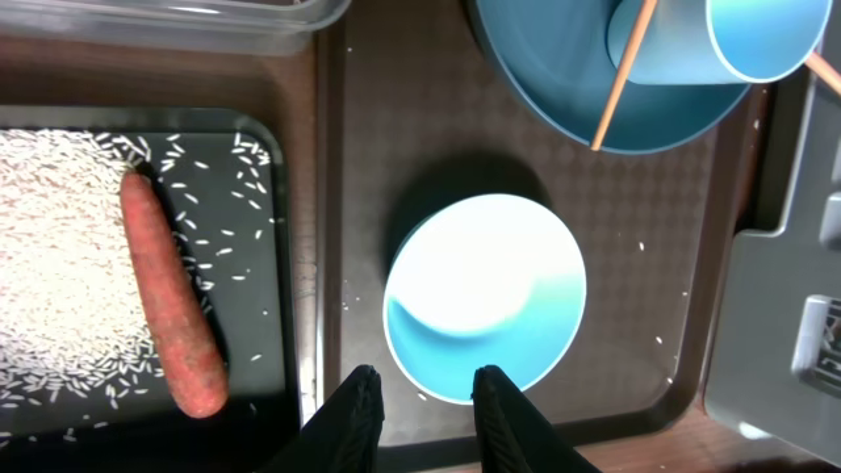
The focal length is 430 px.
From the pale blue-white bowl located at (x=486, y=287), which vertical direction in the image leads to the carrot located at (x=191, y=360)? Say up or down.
down
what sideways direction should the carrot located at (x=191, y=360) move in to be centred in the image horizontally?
right
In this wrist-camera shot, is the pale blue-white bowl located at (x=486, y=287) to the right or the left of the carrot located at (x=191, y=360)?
right
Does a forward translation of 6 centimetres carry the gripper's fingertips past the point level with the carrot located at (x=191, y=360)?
nope
